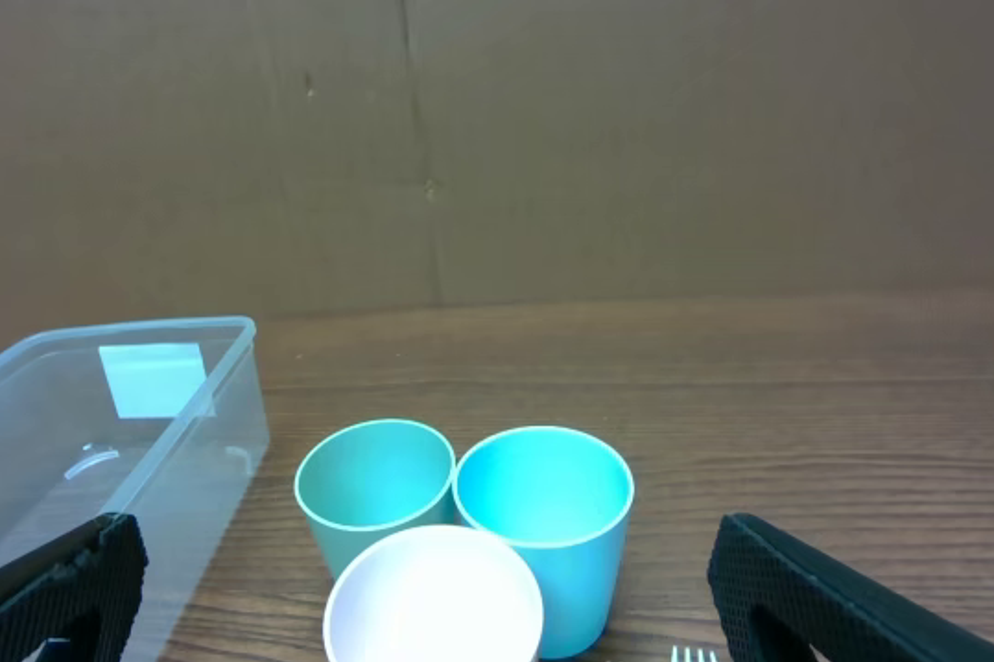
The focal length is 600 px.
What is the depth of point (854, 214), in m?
0.526
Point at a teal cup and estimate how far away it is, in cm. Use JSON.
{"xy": [544, 489], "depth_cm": 29.6}
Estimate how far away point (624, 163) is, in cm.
54.2
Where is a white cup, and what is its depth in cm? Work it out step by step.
Location: (434, 596)
Edge pixels: (331, 594), (539, 594)
Size in the image = 539 − 331 = 208 px
Real size ≈ 7.4 cm
Depth = focal length × real size / size in the image = 600 × 7.4 / 208 = 21.3 cm
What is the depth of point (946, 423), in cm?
37.9
